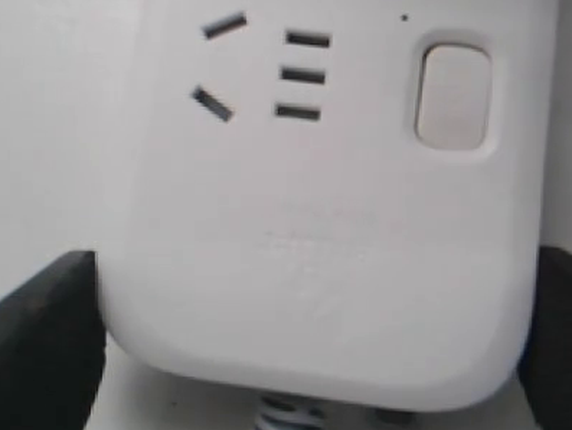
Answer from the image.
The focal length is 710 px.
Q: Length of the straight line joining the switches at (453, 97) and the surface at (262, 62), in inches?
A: 1.2 inches
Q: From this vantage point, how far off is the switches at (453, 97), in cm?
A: 10.8 centimetres
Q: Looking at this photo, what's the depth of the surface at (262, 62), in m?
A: 0.108 metres
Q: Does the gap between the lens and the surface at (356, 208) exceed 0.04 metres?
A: yep
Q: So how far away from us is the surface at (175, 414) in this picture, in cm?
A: 14.2 centimetres
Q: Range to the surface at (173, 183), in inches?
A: 4.2 inches
